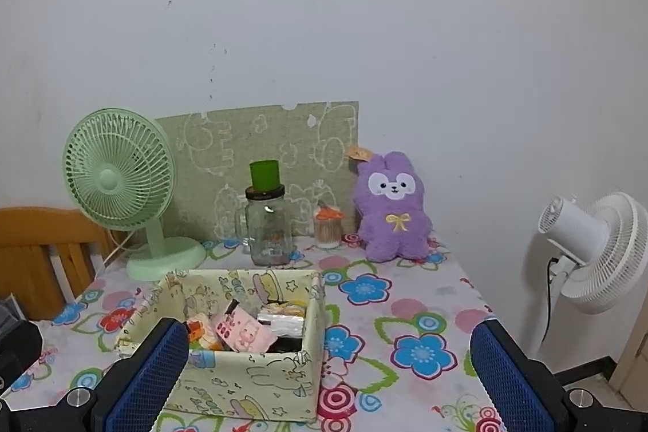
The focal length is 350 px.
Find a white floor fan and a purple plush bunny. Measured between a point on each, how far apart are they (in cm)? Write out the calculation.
White floor fan: at (606, 240), depth ≈ 58.4 cm
Purple plush bunny: at (396, 227), depth ≈ 61.9 cm
Difference in the image plane ≈ 47.6 cm
Depth difference = 61.9 − 58.4 = 3.5 cm
Straight-line distance = √(difference in the image plane² + depth difference²) = √(47.6² + 3.5²) = 47.7 cm
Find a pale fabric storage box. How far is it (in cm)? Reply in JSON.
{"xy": [218, 382], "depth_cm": 29.0}
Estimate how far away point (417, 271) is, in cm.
59.3
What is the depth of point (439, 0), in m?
0.604
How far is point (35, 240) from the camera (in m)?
0.713
